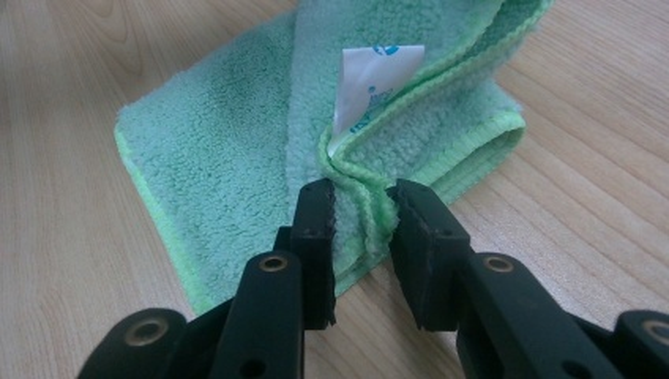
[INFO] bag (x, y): Not found
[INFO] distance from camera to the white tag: 0.087 meters
